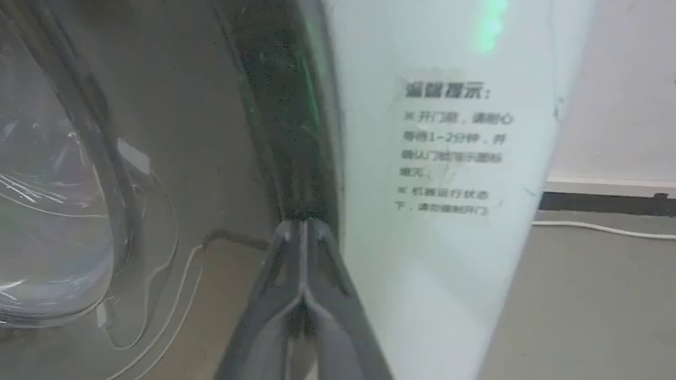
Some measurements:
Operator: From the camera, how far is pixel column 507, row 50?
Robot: 10.7 centimetres.
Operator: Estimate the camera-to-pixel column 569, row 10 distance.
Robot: 10.0 centimetres.
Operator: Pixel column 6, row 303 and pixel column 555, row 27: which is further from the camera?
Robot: Pixel column 6, row 303.
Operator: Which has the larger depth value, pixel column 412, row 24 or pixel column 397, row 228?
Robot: Pixel column 397, row 228.
